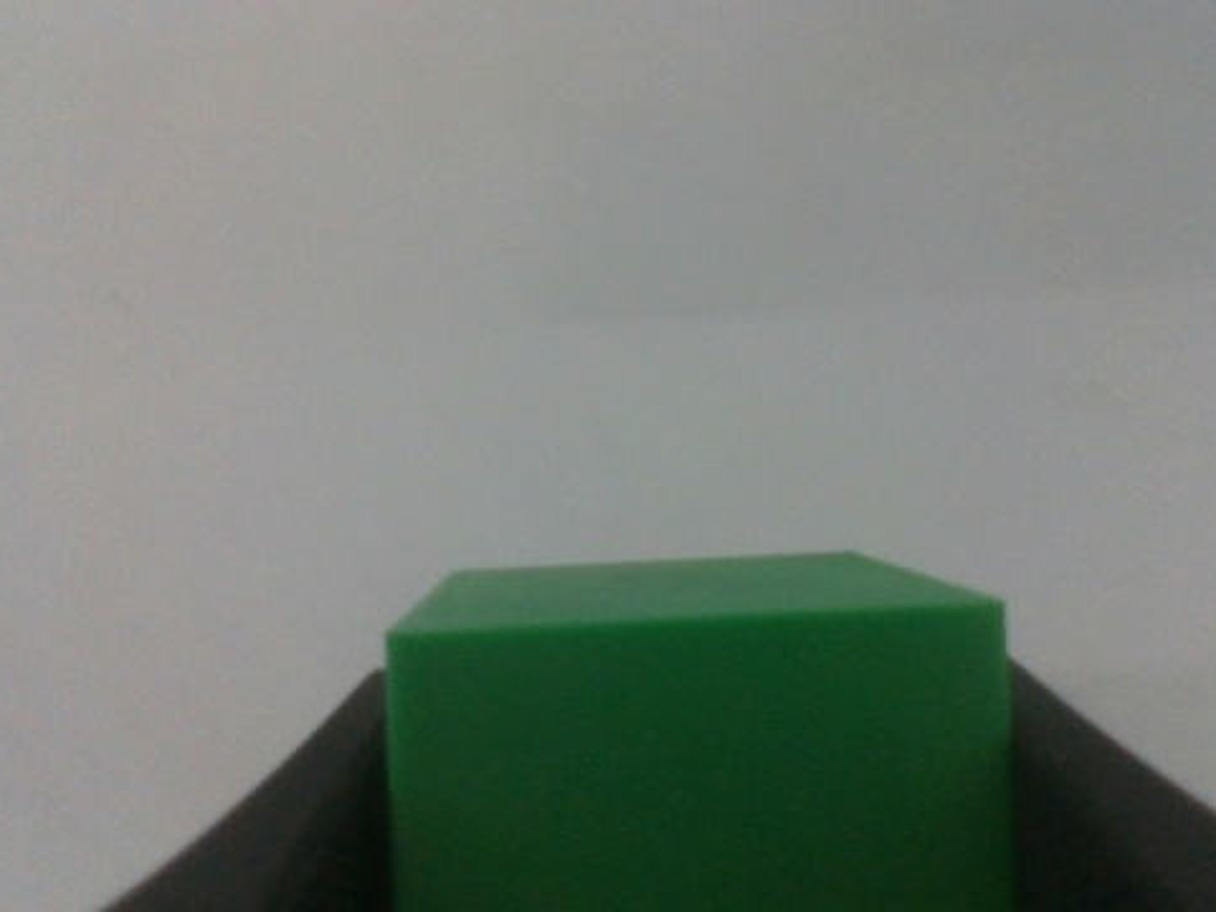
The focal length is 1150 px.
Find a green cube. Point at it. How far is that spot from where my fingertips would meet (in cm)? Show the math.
Where the fingertips would meet: pixel (698, 755), depth ≈ 11.9 cm
Green cube: pixel (697, 733), depth ≈ 9.9 cm
Forward = object depth − fingertip depth = 9.9 − 11.9 = -2.0 cm
Right of the fingertips ≈ -0.1 cm
Down from the fingertips ≈ -0.7 cm
Straight-line distance = √(forward² + right² + down²) = √((-2.0)² + (-0.1)² + (-0.7)²) = 2.1 cm
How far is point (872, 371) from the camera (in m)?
0.26
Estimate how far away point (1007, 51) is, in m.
0.27
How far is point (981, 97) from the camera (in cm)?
27.0
